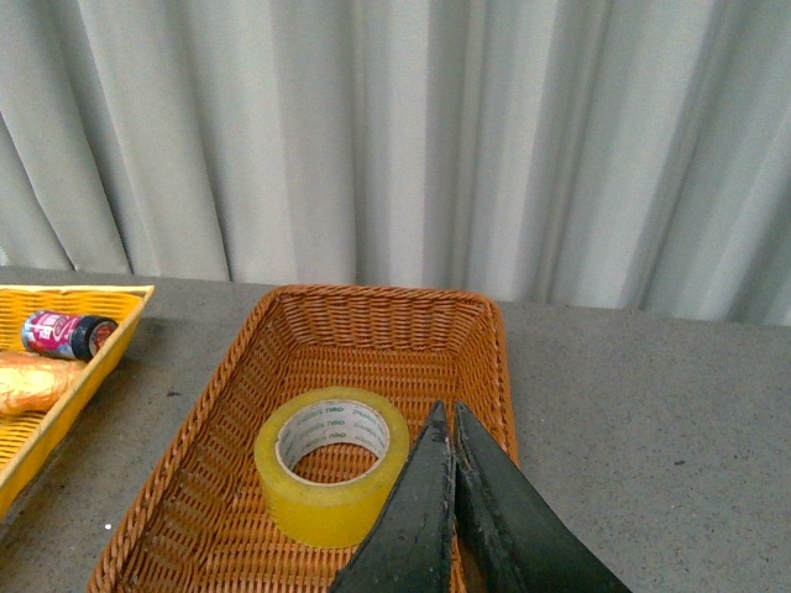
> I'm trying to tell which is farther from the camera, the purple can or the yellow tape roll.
The purple can
